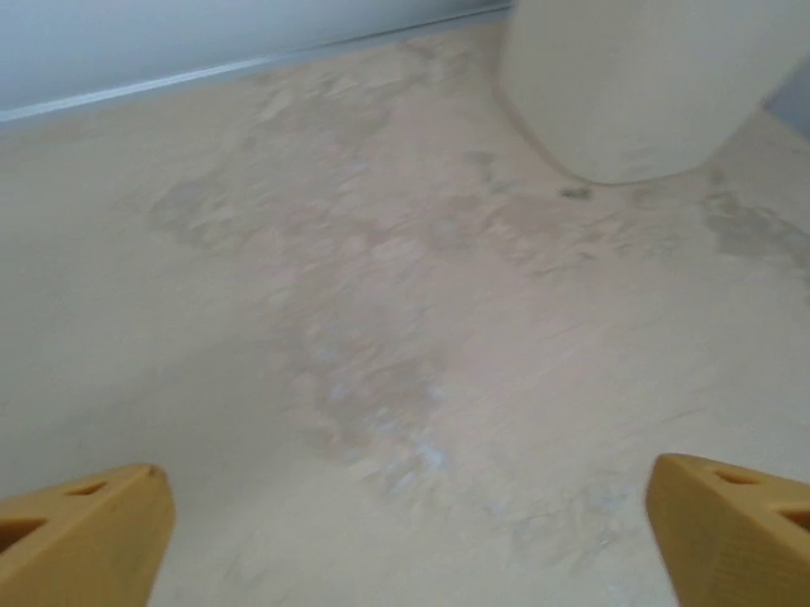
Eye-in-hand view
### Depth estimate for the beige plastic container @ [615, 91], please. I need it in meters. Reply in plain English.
0.371 metres, roughly.

